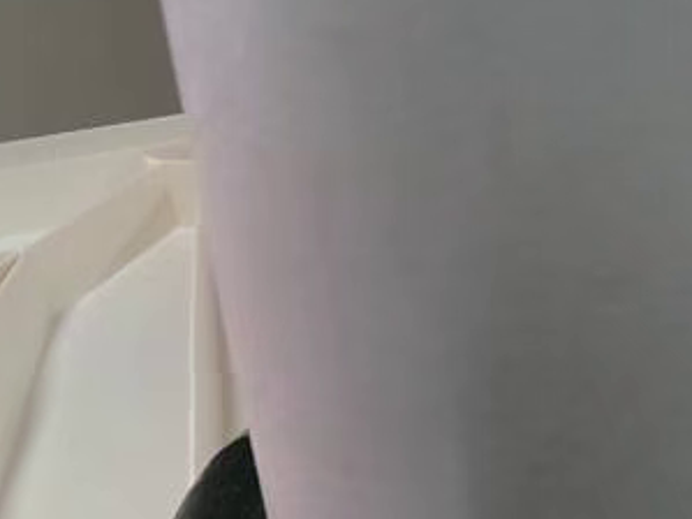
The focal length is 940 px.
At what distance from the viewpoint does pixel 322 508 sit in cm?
5.4

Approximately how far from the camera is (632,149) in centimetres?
5.0

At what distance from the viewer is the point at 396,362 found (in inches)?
2.02

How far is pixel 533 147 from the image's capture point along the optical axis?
5.0 cm

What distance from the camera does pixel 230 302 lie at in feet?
0.188

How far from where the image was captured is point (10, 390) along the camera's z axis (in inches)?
12.42

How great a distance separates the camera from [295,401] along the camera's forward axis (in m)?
0.054

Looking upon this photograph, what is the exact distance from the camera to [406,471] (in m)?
0.051
